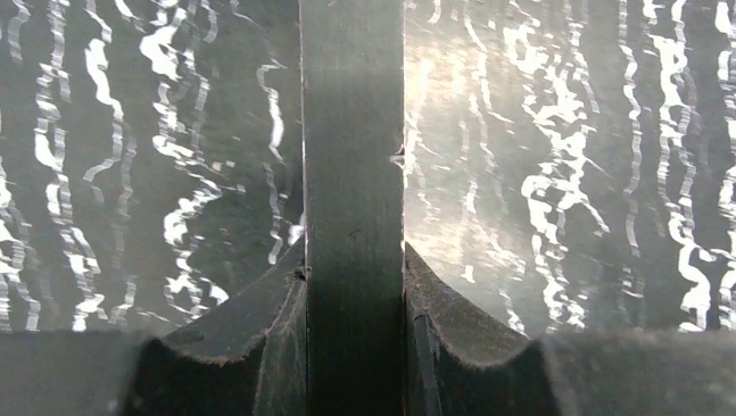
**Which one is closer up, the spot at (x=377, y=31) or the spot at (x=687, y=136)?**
spot at (x=377, y=31)

